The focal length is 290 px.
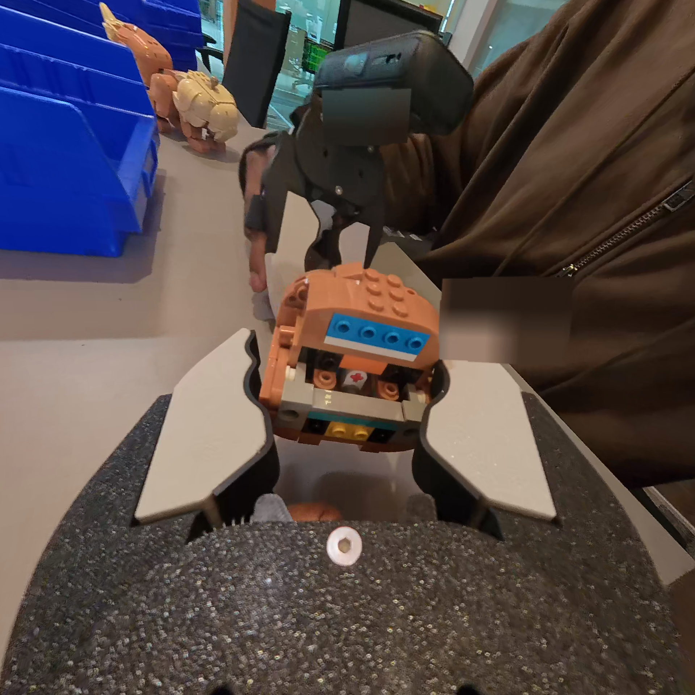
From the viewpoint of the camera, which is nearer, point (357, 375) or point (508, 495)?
point (508, 495)

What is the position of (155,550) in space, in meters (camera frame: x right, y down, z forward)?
(-0.035, 0.037, 0.053)

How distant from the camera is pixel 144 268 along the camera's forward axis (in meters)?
0.234

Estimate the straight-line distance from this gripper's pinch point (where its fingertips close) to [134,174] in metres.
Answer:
0.222

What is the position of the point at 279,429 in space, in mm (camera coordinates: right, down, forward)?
(-24, 29, 104)

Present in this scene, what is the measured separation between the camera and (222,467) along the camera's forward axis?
67 millimetres

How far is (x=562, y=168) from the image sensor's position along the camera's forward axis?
25.8 centimetres

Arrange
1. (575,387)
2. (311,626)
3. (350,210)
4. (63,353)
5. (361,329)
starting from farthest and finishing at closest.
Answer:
(575,387) > (350,210) > (63,353) > (361,329) > (311,626)

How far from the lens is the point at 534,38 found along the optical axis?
300mm

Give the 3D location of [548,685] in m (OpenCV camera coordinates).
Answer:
(0.025, 0.043, 0.037)

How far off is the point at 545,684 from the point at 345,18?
3.499 feet

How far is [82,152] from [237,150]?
35.4 cm

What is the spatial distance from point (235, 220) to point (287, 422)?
29.7cm

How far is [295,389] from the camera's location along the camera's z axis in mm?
94

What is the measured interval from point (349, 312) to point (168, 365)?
5.94 inches

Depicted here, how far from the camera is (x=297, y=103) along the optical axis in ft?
12.238

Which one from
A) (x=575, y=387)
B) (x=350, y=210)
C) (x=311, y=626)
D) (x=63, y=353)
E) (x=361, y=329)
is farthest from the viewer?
(x=575, y=387)

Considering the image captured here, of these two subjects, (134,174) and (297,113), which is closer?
(297,113)

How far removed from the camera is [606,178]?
0.235 metres

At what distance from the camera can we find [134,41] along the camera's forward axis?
1.218ft

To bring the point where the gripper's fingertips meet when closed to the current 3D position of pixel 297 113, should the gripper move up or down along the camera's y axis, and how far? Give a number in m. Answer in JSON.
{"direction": "up", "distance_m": 0.140}

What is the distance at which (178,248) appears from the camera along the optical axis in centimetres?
26.3

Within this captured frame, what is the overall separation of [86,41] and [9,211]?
21.1cm

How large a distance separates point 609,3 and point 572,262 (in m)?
0.210

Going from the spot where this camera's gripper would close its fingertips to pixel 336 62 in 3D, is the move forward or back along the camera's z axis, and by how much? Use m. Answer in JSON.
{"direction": "forward", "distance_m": 0.029}

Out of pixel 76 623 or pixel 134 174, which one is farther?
pixel 134 174

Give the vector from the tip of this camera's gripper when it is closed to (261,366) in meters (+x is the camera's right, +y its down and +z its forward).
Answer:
(-0.059, 0.023, 0.058)
